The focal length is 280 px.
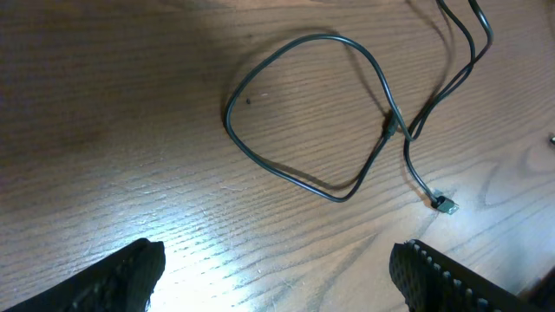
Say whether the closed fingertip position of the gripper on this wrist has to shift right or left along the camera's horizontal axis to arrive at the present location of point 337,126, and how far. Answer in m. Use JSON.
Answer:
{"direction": "right", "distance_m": 0.043}

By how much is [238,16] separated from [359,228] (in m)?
0.175

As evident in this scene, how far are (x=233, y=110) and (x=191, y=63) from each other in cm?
3.5

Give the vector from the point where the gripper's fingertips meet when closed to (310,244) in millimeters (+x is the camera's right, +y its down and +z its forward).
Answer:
(23, 29, 106)

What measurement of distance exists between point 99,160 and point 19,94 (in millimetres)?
42

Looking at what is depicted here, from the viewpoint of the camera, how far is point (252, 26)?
17.0 centimetres

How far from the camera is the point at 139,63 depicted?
0.143m

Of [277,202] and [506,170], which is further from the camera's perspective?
[506,170]

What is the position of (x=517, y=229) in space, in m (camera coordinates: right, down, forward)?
(0.301, 0.092, 0.353)

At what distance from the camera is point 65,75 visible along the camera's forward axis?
5.06 inches

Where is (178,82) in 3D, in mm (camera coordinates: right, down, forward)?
(-55, -40, 152)

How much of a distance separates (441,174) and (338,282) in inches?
5.78

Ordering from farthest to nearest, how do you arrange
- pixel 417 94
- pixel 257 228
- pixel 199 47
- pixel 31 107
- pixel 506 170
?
pixel 506 170
pixel 417 94
pixel 257 228
pixel 199 47
pixel 31 107

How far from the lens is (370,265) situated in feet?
0.760

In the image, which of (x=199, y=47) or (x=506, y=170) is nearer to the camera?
(x=199, y=47)

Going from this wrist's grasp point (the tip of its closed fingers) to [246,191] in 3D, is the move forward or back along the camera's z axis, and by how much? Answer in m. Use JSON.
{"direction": "forward", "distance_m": 0.080}

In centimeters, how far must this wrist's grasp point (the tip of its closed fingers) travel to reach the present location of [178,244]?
8.5

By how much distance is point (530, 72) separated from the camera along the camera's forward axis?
0.343 m

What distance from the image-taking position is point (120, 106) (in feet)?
0.459

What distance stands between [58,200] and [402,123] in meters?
0.231

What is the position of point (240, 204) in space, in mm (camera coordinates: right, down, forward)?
(-24, 29, 174)

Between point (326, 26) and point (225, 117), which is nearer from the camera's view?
point (225, 117)

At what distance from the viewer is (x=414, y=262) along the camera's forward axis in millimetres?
87

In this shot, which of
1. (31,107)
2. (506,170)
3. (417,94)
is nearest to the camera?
(31,107)

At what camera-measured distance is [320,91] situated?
0.197m

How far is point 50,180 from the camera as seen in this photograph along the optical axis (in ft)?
0.421

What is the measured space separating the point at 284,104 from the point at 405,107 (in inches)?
4.64
